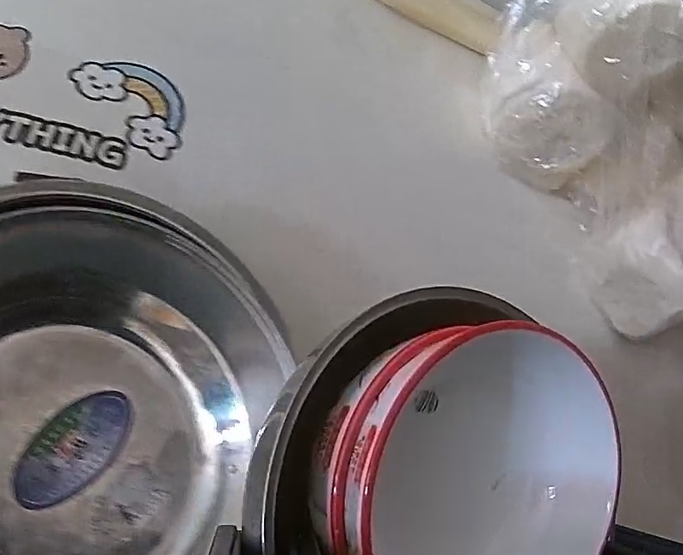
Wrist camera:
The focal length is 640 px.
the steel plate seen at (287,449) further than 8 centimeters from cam Yes.
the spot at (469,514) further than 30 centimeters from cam No.
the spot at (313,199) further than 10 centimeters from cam Yes.
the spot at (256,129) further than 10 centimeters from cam Yes.
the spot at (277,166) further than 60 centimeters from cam No.
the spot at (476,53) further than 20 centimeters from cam Yes.
